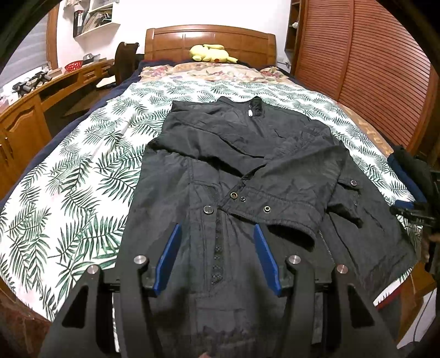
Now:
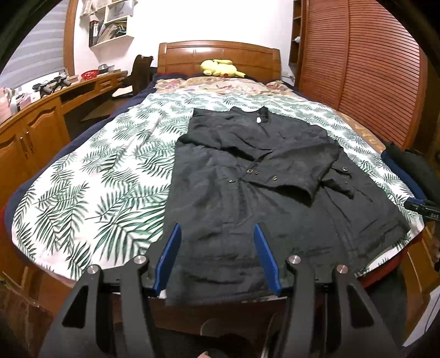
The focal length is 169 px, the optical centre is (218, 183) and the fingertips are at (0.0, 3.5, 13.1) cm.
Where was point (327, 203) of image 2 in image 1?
[332, 239]
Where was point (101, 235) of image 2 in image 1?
[61, 283]
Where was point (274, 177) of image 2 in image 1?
[267, 207]
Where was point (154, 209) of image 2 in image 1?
[108, 260]
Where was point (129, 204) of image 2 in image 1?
[83, 248]
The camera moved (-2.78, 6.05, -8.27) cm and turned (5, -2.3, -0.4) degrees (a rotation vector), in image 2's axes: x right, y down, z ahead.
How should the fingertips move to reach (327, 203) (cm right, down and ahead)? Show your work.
Match in image 1: (332, 239)
Lens distortion: too large to triangulate
Estimated depth ≈ 25.9 cm
Right of the camera ≈ 19.6 cm
Down from the camera ≈ 3.6 cm
Offset = (right, down, depth) - fingertips = (19.6, 3.6, 25.9) - (0.0, 3.5, 13.1) = (19.6, 0.1, 12.8) cm
Between the fingers? no
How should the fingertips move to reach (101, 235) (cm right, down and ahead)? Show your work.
Match in image 1: (61, 283)
Lens distortion: too large to triangulate
Estimated depth ≈ 18.8 cm
Right of the camera ≈ -16.6 cm
Down from the camera ≈ 7.3 cm
Offset = (right, down, depth) - fingertips = (-16.6, 7.3, 18.8) - (0.0, 3.5, 13.1) = (-16.6, 3.8, 5.7) cm
Between the fingers? no
